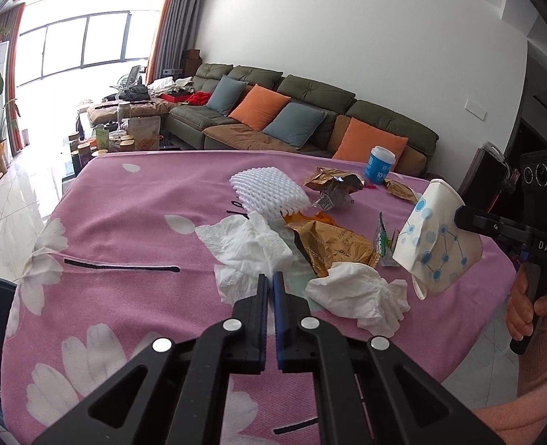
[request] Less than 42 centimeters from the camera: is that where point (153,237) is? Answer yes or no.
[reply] Yes.
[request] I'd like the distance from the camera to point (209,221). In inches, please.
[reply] 9.6 inches.
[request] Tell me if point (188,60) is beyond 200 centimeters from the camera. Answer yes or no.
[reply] Yes.
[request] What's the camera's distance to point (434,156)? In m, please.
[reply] 1.313 meters.
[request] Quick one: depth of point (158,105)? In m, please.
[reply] 1.860 meters.
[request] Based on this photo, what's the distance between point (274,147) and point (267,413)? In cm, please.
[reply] 142.2 centimeters.
